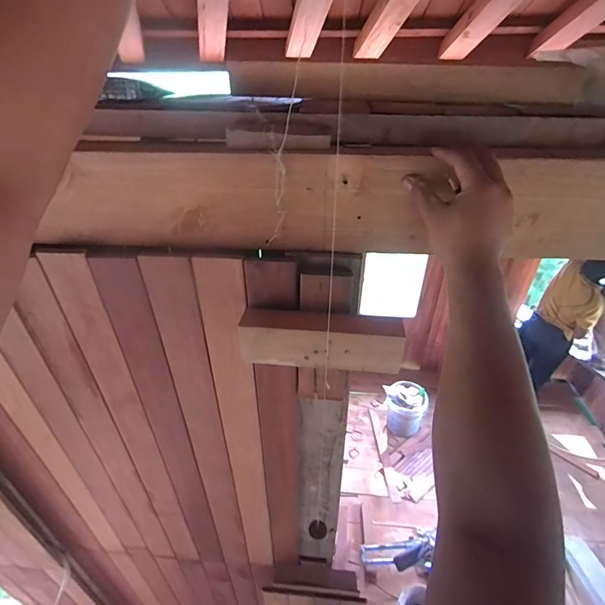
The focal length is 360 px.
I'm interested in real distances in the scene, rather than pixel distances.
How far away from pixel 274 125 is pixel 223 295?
21.7 cm

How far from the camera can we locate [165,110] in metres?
0.443

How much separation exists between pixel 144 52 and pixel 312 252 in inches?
39.02

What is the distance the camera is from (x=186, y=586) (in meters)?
1.047

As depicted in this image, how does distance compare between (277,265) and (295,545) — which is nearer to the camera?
(277,265)

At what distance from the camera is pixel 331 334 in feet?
1.466

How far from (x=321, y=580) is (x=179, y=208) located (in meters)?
0.956

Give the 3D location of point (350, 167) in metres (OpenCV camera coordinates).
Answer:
(0.054, -0.151, 0.407)

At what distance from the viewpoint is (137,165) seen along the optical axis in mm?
422

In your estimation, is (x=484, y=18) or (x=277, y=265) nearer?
(x=277, y=265)

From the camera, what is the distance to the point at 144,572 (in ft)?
3.356

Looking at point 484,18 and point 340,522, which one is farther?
point 340,522

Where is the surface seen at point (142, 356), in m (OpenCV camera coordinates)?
(-0.246, 0.083, 0.560)

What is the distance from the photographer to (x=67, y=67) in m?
0.189

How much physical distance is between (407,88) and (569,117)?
182 mm

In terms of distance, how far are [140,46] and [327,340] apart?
3.531ft

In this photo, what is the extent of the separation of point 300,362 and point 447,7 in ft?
3.172

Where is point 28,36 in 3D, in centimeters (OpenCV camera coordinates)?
(-12.8, -12.4, 17.0)

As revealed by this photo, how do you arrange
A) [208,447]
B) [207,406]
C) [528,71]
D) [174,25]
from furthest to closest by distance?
[174,25] → [208,447] → [207,406] → [528,71]

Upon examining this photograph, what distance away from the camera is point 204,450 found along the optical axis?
0.696 meters

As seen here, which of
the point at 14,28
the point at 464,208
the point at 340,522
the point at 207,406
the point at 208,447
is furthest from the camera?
the point at 340,522

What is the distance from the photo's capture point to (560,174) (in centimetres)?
39.4

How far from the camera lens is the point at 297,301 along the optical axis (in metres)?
0.471
